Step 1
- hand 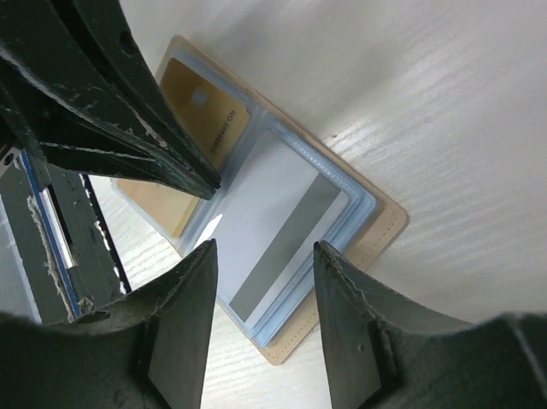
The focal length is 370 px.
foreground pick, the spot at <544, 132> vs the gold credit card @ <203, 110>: the spot at <544, 132>
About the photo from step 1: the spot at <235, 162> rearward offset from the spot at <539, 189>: 0.058 m
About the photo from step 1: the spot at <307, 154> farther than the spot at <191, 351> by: 0.074 m
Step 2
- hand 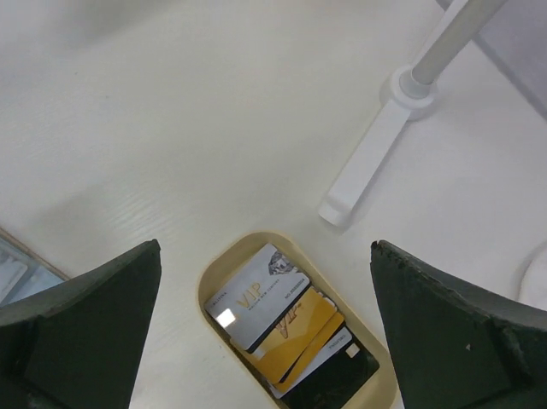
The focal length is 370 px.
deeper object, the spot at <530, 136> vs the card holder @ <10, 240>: the spot at <530, 136>
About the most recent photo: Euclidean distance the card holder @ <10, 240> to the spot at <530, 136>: 0.568 m
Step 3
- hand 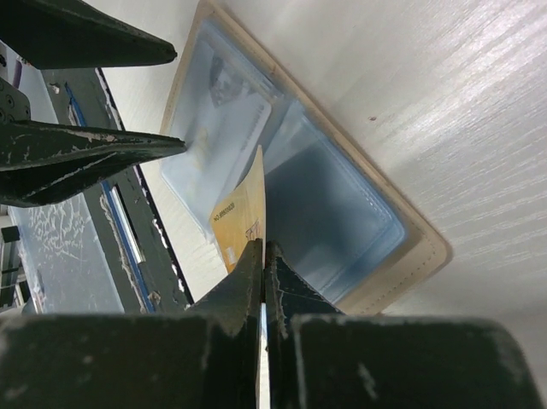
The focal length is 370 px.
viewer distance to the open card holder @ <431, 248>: 0.123 m
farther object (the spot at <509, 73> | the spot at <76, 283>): the spot at <76, 283>
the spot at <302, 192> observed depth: 0.152 m
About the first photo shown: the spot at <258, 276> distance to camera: 0.181 m
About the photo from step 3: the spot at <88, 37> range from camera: 0.171 m
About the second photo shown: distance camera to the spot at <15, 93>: 0.368 m
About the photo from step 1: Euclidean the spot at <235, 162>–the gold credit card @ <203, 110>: 0.033 m
